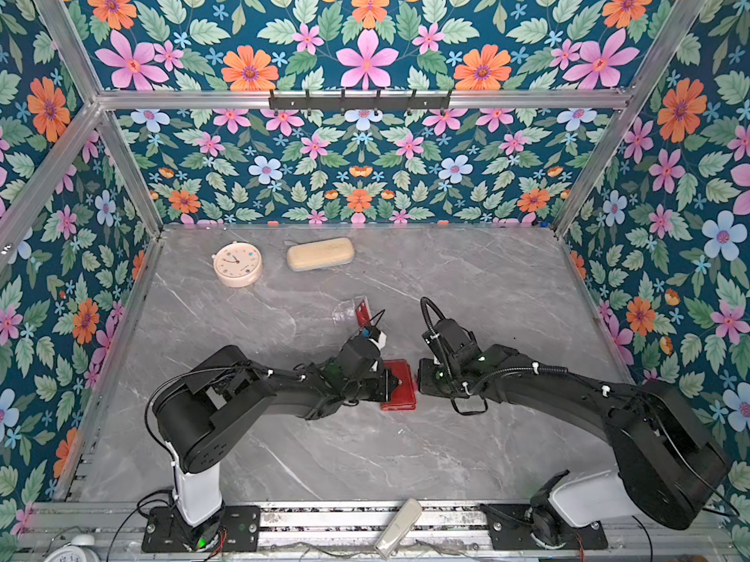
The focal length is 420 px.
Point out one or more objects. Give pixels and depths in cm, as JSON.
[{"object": "white remote control", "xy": [407, 515], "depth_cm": 74.8}, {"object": "black hook rail", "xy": [344, 103], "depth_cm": 93.8}, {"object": "pink round clock", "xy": [238, 263], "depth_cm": 111.9}]
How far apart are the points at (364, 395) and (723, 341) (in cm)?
65.3
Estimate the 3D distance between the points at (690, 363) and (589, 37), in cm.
68.1
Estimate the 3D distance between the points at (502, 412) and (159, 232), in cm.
102.8
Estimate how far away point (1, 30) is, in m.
0.71
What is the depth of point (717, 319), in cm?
77.3
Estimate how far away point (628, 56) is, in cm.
88.5
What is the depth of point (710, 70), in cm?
76.5
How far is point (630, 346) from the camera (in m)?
0.99
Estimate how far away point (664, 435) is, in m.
0.50
